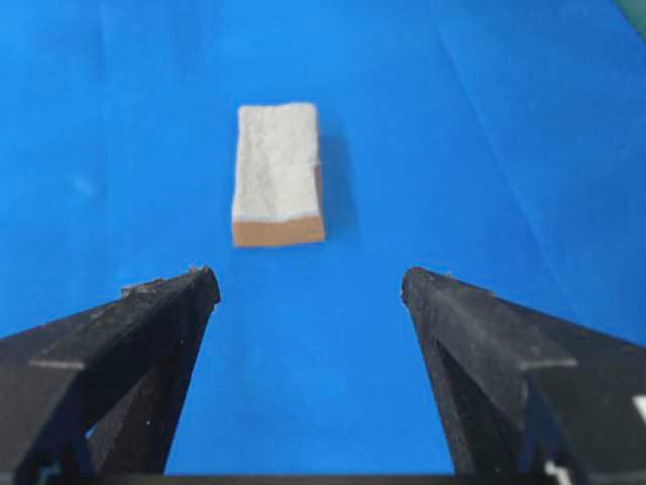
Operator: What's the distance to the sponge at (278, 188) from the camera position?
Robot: 42.5 centimeters
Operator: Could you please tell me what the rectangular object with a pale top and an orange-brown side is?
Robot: It looks like a sponge with a pale, rough top layer.
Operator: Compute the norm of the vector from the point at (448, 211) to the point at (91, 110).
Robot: 27.9 centimeters
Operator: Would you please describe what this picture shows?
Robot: A small block that looks like a sponge, with a pale top and an orange-brown side, rests on a blue cloth-like surface, with two black gripper fingers reaching in from the bottom corners.
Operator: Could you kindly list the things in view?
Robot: There is a sponge-like block, a blue cloth-like surface, two black gripper fingers and a bit of green in the top right corner.
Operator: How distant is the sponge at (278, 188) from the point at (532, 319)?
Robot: 33.5 centimeters
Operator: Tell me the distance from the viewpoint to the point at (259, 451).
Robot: 34.4 centimeters
